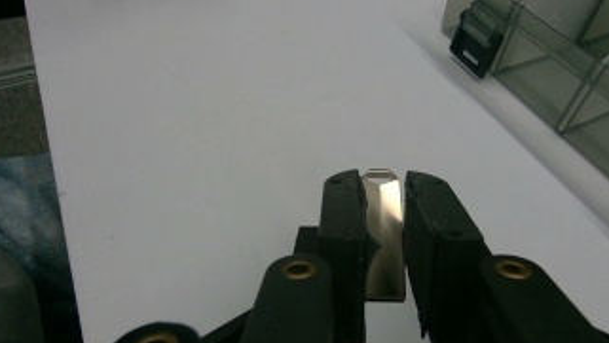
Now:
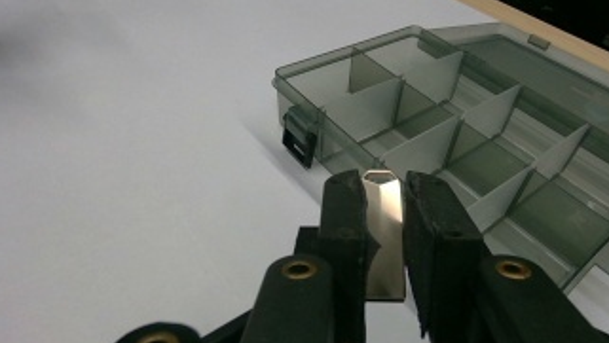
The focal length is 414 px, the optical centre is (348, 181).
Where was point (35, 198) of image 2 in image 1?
[187, 78]
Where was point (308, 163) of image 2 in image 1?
[482, 74]
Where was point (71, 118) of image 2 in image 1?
[216, 5]
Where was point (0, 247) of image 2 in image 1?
[159, 122]
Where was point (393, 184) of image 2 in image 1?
on the gripper
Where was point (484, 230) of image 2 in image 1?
out of view
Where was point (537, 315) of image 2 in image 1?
on the gripper
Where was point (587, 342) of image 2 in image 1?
on the gripper
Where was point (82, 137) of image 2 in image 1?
[229, 24]
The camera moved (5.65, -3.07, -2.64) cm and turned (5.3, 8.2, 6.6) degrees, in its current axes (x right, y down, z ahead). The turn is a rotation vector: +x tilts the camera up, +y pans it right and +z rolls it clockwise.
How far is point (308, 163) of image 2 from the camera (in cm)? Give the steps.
In image 1: (482, 74)
Lens distortion: small
Corrected for the turn = (482, 74) rotated by (-5.3, -8.2, -6.6) degrees = (407, 106)
Disparity in x = 407 - 308 = 99 px
Pixels from centre = 407 - 348 = 59 px
Depth = (focal length * move right - pixels from centre * move ahead) / disparity = (414 * 5.65 - 59 * (-2.64)) / 99 = (2339.1 - (-155.76)) / 99 = 2494.86 / 99 = 25.2 cm
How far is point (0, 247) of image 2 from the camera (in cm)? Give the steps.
In image 1: (159, 122)
Lens distortion: small
Corrected for the turn = (159, 122) rotated by (-5.3, -8.2, -6.6) degrees = (80, 185)
Disparity in x = 80 - 0 = 80 px
Pixels from centre = 80 - 348 = -268 px
Depth = (focal length * move right - pixels from centre * move ahead) / disparity = (414 * 5.65 - (-268) * (-2.64)) / 80 = (2339.1 - 707.52) / 80 = 1631.58 / 80 = 20.4 cm
